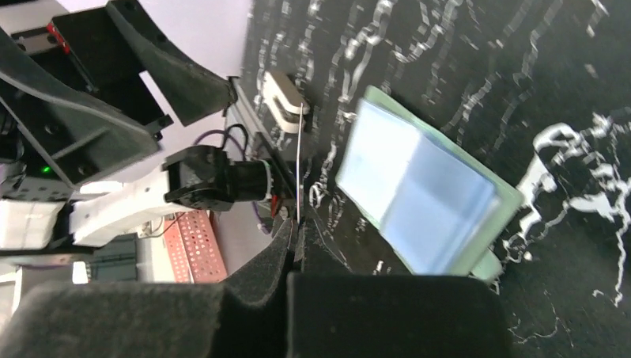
By my estimate, pixel (28, 81) is 18.7 cm from the camera.
Of pixel (199, 181) and pixel (247, 38), the lower depth value goes to pixel (199, 181).
Pixel (0, 292) appears at a camera distance of 242.8 cm.
The estimated depth of pixel (375, 29) from the camera is 31.0 cm.
The 3D distance between pixel (247, 38) and pixel (199, 181) comes to 32.3 cm.
Pixel (504, 83) lies at roughly 20.4 cm from the camera.
